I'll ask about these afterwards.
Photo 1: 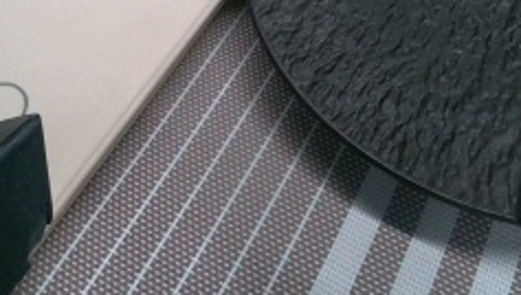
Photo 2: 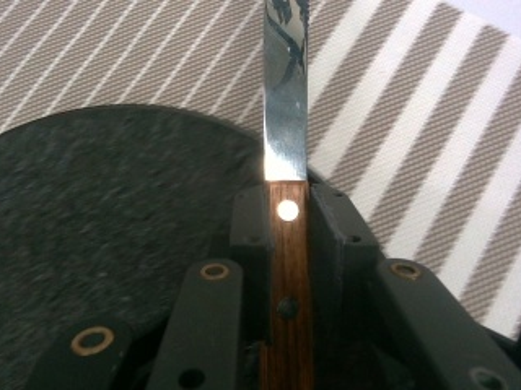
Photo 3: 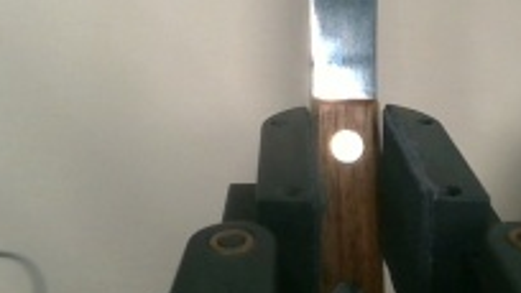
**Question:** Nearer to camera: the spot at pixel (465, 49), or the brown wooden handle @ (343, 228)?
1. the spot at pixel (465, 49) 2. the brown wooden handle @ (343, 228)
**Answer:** 2. the brown wooden handle @ (343, 228)

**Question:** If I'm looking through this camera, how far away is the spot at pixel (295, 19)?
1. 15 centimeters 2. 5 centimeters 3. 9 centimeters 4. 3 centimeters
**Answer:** 1. 15 centimeters

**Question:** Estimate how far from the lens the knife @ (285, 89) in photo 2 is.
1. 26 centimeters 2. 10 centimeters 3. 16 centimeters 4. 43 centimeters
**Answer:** 2. 10 centimeters

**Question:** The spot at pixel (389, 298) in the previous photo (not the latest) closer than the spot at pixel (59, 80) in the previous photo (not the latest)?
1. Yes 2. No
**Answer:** 1. Yes

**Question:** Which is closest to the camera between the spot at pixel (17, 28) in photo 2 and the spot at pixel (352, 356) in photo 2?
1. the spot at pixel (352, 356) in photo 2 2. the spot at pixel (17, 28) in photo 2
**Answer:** 1. the spot at pixel (352, 356) in photo 2

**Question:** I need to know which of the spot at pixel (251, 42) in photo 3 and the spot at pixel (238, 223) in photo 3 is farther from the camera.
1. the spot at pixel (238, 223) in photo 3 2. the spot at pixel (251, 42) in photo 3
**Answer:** 2. the spot at pixel (251, 42) in photo 3

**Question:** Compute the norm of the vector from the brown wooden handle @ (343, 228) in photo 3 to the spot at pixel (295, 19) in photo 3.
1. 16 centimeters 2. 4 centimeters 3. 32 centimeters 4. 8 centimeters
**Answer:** 4. 8 centimeters

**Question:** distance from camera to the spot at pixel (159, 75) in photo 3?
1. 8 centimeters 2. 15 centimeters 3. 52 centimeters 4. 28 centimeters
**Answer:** 2. 15 centimeters

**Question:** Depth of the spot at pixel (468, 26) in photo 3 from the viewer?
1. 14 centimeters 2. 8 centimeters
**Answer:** 1. 14 centimeters

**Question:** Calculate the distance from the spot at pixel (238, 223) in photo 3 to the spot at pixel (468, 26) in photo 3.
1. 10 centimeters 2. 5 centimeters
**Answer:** 1. 10 centimeters

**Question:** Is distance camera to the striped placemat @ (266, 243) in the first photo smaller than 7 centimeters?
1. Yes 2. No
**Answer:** 2. No

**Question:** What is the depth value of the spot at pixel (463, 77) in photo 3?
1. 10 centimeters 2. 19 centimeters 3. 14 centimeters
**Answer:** 3. 14 centimeters

